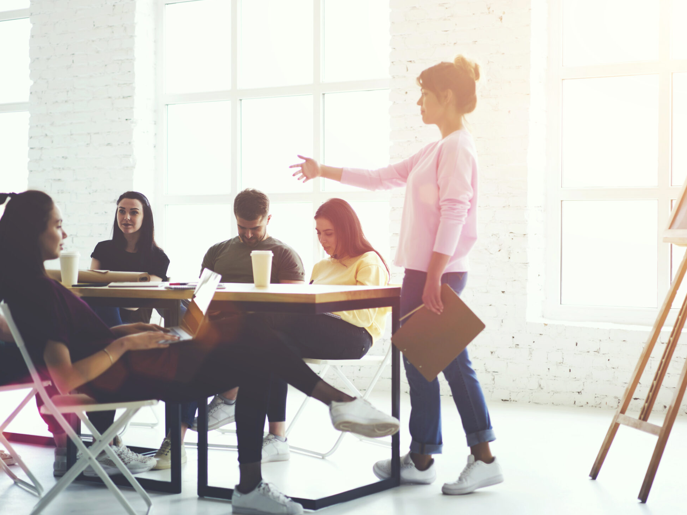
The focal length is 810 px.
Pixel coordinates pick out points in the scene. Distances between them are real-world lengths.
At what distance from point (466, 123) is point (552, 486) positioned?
1332mm

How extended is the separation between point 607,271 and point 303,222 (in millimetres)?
1940

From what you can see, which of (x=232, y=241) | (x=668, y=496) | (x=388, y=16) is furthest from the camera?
(x=388, y=16)

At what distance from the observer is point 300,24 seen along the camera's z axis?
538 cm

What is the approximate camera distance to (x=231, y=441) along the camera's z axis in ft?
11.9

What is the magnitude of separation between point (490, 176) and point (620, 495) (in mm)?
2225

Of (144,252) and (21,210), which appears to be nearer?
(21,210)

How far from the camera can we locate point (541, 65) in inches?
184

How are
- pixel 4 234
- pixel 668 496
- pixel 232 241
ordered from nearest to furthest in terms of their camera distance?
pixel 4 234 → pixel 668 496 → pixel 232 241

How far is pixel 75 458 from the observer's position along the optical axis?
295cm

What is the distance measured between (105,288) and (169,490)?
74 centimetres

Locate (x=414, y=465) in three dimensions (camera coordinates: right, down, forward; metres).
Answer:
(0.26, 0.76, 2.95)

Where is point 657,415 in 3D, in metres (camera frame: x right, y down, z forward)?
(1.62, 0.81, 4.20)

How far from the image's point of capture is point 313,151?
5314 mm

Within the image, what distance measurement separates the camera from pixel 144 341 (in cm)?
237

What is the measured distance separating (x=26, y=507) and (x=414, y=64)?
10.6 ft

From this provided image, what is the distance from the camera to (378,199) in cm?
515

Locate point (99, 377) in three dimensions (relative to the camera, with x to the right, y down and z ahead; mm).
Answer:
(-702, 344, 2326)

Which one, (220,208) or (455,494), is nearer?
(455,494)

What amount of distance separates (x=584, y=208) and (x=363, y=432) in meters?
2.89

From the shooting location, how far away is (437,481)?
2980 mm

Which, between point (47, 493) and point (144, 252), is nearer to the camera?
point (47, 493)

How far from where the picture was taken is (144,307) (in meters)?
2.84
